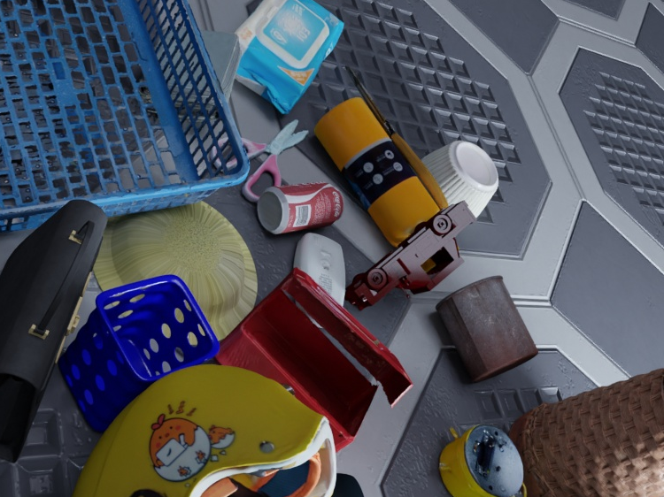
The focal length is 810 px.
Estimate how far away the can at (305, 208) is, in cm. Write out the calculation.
Edges: (256, 212), (344, 204)
True size parallel to the image plane ≈ 10.2 cm
Size in pixels = sqrt((344 - 256)^2 + (212 - 204)^2) = 88 px
Depth = focal length * true size / size in pixels = 810 * 10.2 / 88 = 93.9 cm
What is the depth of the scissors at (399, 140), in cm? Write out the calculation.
Edges: (347, 66), (446, 207)
True size parallel to the image plane ≈ 22.7 cm
Size in pixels = sqrt((446 - 347)^2 + (207 - 66)^2) = 172 px
Depth = focal length * true size / size in pixels = 810 * 22.7 / 172 = 106.9 cm
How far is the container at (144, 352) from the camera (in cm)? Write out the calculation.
Edges: (67, 386), (196, 300)
True size parallel to the image plane ≈ 13.2 cm
Size in pixels = sqrt((196 - 67)^2 + (386 - 300)^2) = 155 px
Depth = focal length * true size / size in pixels = 810 * 13.2 / 155 = 69.0 cm
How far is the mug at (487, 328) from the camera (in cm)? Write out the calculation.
Edges: (464, 286), (506, 371)
True size parallel to the image plane ≈ 11.7 cm
Size in pixels = sqrt((506 - 464)^2 + (371 - 286)^2) = 95 px
Depth = focal length * true size / size in pixels = 810 * 11.7 / 95 = 99.8 cm
